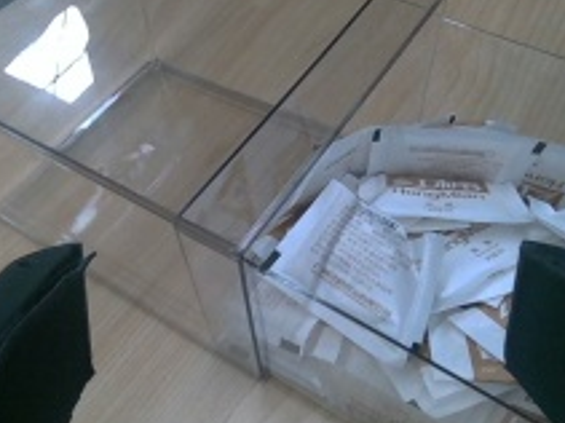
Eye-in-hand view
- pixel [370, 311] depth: 0.217 meters.
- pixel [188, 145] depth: 0.352 meters.
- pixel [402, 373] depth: 0.209 meters.
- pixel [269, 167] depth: 0.204 meters.
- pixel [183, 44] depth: 0.373 meters.
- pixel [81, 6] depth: 0.323 meters.
